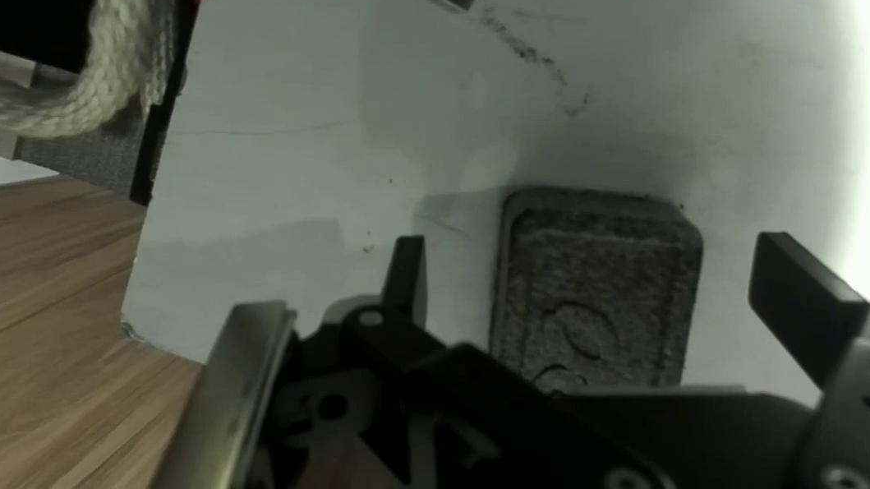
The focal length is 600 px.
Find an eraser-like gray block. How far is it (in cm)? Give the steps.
Pixel: (603, 249)
Edges: (498, 283), (693, 304)
Size in pixels = √((693 − 498)² + (304 − 283)²) = 196 px
Real size ≈ 5.3 cm
Depth = focal length × real size / size in pixels = 600 × 5.3 / 196 = 16.2 cm
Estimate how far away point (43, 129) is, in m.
0.216
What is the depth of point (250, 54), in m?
0.179
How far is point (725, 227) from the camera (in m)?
0.180
